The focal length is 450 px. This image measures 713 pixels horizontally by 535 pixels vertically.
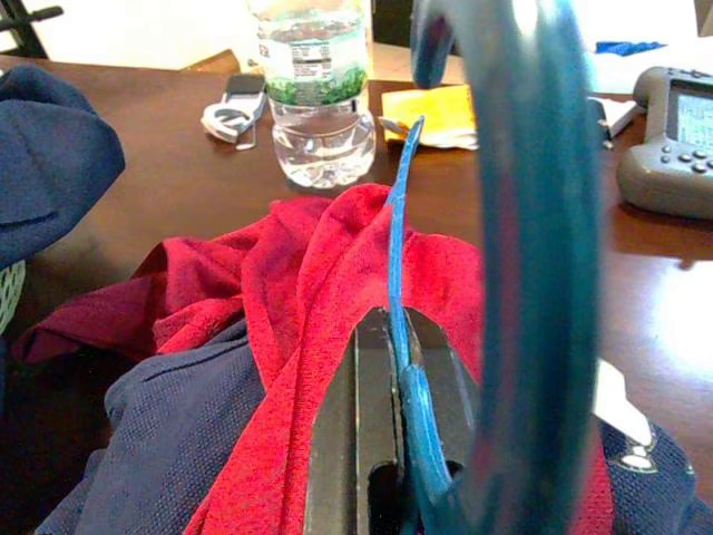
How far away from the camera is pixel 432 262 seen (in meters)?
0.153

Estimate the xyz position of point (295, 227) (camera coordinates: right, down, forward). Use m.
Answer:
(-0.029, -0.017, 0.222)

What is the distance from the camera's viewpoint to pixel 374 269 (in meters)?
0.152

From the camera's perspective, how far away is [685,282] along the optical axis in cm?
25.5

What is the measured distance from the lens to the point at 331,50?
29.3cm

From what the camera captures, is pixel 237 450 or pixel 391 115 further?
pixel 391 115

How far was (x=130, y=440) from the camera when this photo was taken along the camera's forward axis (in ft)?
0.482

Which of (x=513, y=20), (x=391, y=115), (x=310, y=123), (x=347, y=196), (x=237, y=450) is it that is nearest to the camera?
(x=513, y=20)

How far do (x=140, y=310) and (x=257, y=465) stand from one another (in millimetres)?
165

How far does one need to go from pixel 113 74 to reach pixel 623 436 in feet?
2.285

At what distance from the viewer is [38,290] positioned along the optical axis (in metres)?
0.303

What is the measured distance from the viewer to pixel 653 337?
0.747 feet

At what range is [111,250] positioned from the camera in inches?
12.92

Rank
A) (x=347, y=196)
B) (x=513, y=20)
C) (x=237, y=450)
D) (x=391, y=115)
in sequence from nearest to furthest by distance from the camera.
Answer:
(x=513, y=20) < (x=237, y=450) < (x=347, y=196) < (x=391, y=115)

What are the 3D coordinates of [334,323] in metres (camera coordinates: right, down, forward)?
(-0.006, 0.018, 0.131)

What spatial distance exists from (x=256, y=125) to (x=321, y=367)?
1.289 ft

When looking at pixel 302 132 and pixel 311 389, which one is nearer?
pixel 311 389

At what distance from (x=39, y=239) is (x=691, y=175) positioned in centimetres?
35.3

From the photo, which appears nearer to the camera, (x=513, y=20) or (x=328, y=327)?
(x=513, y=20)

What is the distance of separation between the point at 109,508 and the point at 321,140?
0.262 metres

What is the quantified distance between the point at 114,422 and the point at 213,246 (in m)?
0.116

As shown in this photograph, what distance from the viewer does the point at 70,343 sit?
239 millimetres

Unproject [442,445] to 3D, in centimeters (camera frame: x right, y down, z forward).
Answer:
(1.2, 2.5, 6.3)
